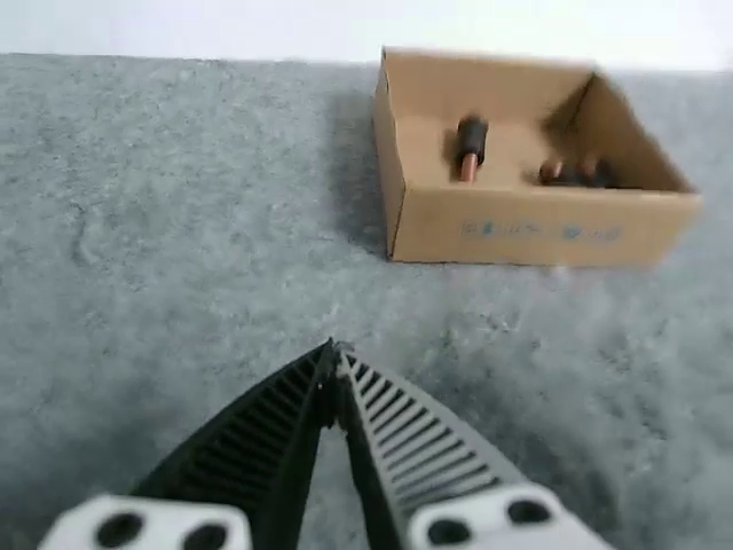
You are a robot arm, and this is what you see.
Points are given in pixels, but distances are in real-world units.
Operator: What's the length of the vector from point [592, 236] to point [69, 366]?
Robot: 255 mm
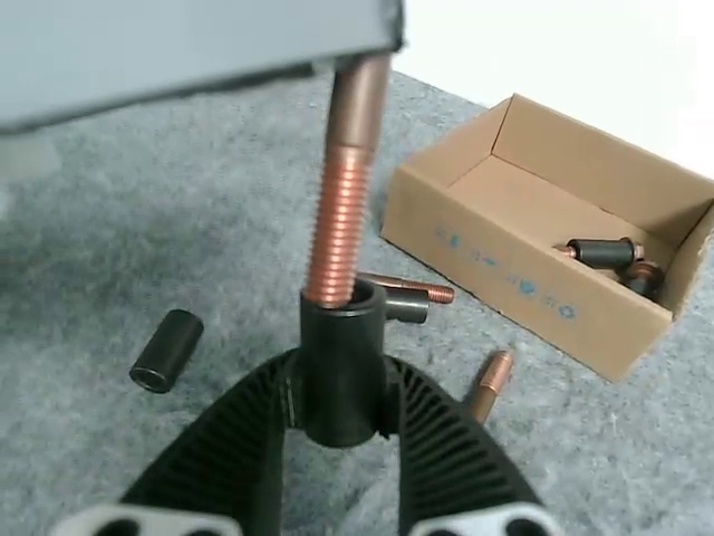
Operator: What's the length of the vector from point [453, 207] to point [307, 243]?
Robot: 90 mm
